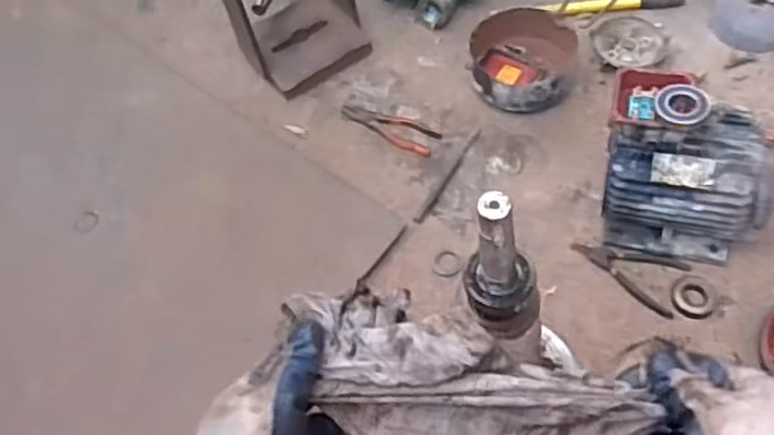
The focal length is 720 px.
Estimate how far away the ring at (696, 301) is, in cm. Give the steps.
Endpoints: (670, 300), (716, 300)
Physical size ≈ 6.4 cm
Size in the image = 716 − 670 = 46 px
Depth = focal length × physical size / size in the image = 720 × 6.4 / 46 = 100.2 cm
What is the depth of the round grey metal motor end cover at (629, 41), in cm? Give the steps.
Endpoints: (590, 41), (668, 41)
Physical size ≈ 14.4 cm
Size in the image = 668 − 590 = 78 px
Depth = focal length × physical size / size in the image = 720 × 14.4 / 78 = 132.9 cm
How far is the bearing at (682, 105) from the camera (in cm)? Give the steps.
Endpoints: (653, 105), (711, 105)
Physical size ≈ 7.6 cm
Size in the image = 711 − 653 = 58 px
Depth = focal length × physical size / size in the image = 720 × 7.6 / 58 = 94.3 cm
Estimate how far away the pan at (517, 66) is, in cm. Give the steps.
Endpoints: (470, 57), (578, 57)
Physical size ≈ 19.5 cm
Size in the image = 578 − 470 = 108 px
Depth = focal length × physical size / size in the image = 720 × 19.5 / 108 = 130.0 cm
